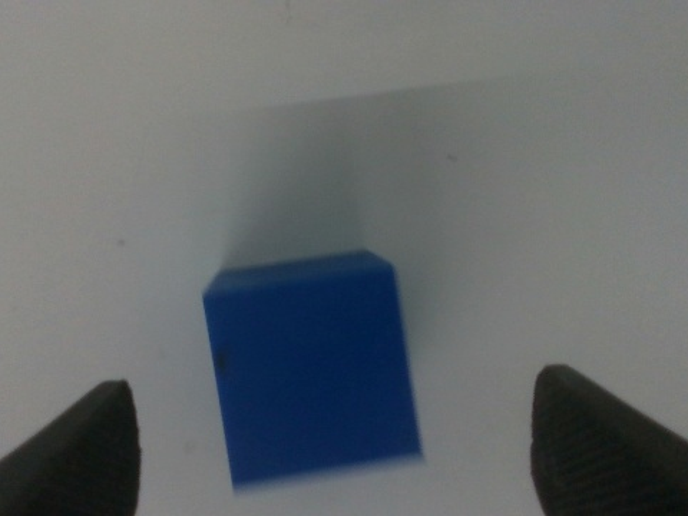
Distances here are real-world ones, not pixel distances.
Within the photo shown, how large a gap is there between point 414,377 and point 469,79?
0.103m

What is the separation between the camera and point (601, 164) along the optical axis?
0.754 ft

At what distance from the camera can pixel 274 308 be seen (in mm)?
171

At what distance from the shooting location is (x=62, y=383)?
0.211 metres

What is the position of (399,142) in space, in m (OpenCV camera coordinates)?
(0.019, -0.039, 0.221)

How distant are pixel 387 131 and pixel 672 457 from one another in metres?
0.154

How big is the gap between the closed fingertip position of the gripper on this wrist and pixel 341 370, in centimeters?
5.3

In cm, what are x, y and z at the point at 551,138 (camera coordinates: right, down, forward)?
(7.1, -4.1, 22.7)

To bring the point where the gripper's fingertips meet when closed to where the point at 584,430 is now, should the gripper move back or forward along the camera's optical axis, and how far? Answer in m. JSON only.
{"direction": "back", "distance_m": 0.020}

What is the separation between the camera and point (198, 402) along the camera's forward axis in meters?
0.217

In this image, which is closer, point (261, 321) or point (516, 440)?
point (261, 321)

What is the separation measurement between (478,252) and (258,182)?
0.259 feet

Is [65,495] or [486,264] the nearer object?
[65,495]

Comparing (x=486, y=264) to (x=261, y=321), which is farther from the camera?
(x=486, y=264)

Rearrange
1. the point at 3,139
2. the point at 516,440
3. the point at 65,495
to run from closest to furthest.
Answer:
the point at 65,495, the point at 3,139, the point at 516,440

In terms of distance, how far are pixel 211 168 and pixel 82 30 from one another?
5.9 centimetres

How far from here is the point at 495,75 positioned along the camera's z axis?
0.734 ft

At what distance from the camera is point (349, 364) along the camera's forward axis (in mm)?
173

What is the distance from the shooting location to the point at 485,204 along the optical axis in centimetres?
22.5

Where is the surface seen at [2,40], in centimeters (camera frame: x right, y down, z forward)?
(-10.8, -6.9, 20.2)

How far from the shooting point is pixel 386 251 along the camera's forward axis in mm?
222

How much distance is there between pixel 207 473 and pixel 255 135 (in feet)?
0.378

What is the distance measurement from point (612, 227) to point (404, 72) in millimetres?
90

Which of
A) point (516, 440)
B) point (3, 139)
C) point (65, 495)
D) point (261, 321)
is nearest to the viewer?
point (65, 495)

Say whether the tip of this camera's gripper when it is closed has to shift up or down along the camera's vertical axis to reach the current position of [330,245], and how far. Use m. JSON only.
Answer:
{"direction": "up", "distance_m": 0.035}

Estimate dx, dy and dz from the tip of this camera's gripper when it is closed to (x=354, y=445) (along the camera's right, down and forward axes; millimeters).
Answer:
(3, 19, 57)

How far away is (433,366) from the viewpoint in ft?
0.742
